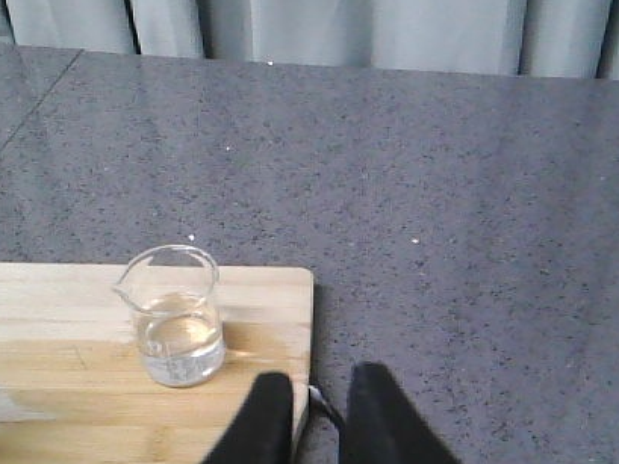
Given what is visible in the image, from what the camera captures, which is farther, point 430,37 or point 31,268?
point 430,37

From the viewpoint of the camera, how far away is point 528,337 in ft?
1.44

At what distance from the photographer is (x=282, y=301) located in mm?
439

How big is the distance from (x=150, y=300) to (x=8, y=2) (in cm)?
46.7

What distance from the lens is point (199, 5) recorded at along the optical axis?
0.69 meters

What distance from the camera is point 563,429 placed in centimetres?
39.0

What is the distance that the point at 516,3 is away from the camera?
2.097 feet

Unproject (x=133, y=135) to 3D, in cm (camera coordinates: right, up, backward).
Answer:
(-14.4, 8.0, -61.2)

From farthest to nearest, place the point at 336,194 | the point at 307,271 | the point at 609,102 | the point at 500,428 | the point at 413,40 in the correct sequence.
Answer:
the point at 413,40 > the point at 609,102 > the point at 336,194 > the point at 307,271 > the point at 500,428

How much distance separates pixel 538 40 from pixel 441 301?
0.32m

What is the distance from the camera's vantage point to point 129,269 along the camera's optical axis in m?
0.39

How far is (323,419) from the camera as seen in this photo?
1.299ft

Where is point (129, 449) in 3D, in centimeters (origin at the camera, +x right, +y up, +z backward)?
(-8.8, -10.6, -36.7)

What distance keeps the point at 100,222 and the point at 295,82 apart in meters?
0.24

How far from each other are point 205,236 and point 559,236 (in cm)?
24.4

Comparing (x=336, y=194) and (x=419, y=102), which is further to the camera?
(x=419, y=102)

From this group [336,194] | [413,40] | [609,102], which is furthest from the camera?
[413,40]

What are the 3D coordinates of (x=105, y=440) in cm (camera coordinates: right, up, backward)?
(-10.0, -10.3, -37.1)

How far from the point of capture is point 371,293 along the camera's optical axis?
0.47 metres

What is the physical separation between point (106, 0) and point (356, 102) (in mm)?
255

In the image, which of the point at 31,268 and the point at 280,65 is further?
the point at 280,65

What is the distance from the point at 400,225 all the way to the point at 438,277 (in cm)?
5.6

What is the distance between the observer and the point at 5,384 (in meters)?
0.40
